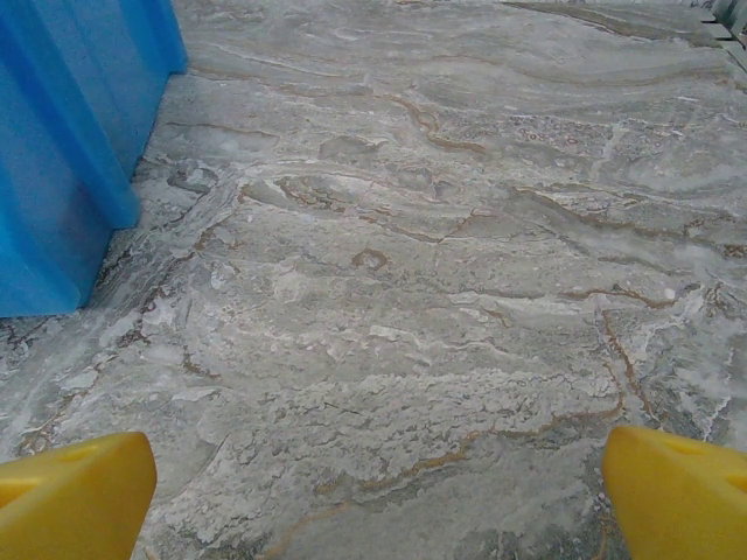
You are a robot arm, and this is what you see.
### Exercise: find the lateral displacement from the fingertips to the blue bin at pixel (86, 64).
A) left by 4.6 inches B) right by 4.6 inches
A

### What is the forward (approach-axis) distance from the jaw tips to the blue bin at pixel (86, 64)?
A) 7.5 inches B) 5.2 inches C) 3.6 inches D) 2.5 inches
B

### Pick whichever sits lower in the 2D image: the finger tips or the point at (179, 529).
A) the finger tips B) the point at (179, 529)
B

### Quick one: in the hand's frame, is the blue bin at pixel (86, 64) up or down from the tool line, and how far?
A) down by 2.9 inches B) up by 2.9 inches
B

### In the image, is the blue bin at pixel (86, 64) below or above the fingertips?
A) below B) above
B

